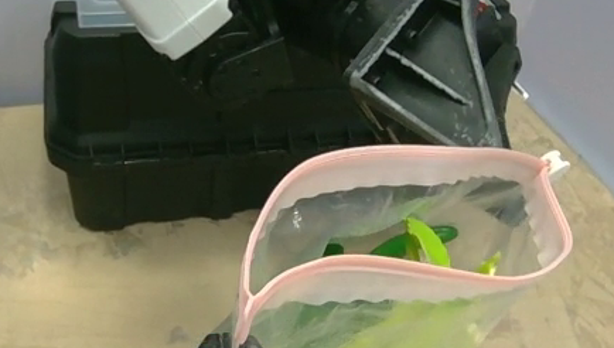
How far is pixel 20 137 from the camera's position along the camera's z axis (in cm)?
64.1

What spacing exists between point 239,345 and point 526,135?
74.5 centimetres

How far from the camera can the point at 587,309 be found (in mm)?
600

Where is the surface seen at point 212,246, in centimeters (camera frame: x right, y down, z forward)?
(-9.0, 6.9, 57.4)

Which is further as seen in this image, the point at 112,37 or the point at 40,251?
the point at 40,251

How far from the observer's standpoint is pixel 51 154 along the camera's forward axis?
48.6 cm

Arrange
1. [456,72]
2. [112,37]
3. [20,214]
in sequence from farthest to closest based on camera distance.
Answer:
[20,214], [112,37], [456,72]

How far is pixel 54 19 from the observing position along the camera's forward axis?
44.6cm

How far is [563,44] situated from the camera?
2.718ft

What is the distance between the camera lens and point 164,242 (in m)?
0.568

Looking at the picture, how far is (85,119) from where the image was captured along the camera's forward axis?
469 mm

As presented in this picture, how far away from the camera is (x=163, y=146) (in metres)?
0.498

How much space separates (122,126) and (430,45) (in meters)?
0.265

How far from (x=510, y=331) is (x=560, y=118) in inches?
14.80

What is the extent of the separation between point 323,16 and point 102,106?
0.626 ft

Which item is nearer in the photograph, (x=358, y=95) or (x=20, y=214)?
(x=358, y=95)

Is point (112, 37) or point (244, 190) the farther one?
point (244, 190)

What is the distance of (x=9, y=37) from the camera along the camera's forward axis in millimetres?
655

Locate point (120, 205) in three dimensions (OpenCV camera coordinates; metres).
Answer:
(-0.169, 0.029, 0.540)

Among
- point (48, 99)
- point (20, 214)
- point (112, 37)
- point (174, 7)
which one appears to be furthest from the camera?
point (20, 214)

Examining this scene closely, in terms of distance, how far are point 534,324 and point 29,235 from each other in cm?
46.9

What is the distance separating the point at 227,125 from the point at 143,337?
0.188 meters

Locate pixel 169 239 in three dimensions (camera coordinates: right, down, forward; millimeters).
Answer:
(-132, 62, 570)
